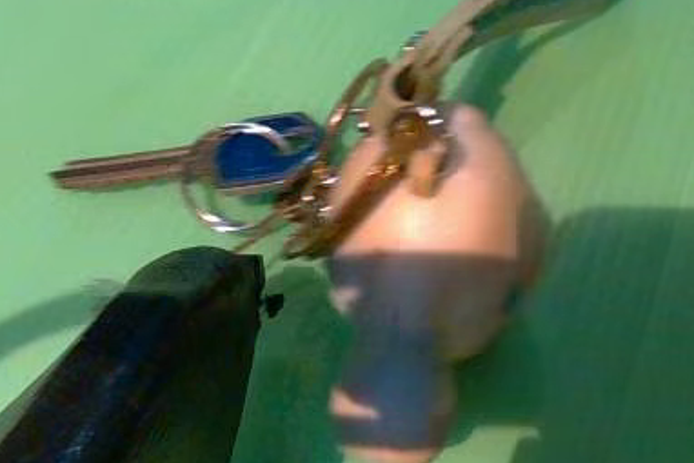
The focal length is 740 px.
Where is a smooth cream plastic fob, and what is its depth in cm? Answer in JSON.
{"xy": [427, 276], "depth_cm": 9.6}
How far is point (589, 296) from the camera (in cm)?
11.4
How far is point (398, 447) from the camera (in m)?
0.092
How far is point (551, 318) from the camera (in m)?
0.112
